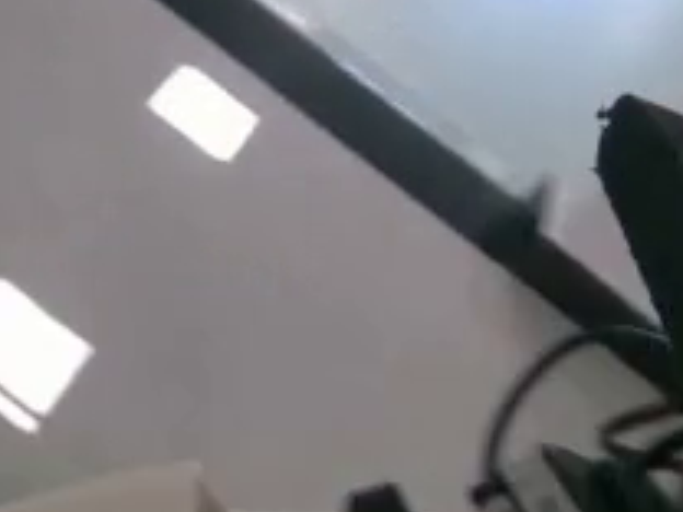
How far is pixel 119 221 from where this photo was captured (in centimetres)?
139.6

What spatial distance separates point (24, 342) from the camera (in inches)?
47.39

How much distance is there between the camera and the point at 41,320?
4.062 ft

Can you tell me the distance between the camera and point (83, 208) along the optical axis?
1387 mm

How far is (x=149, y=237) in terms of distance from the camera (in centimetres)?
141.2

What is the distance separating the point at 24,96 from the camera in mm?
1418

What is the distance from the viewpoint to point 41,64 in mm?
1468

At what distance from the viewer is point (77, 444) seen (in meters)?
1.17
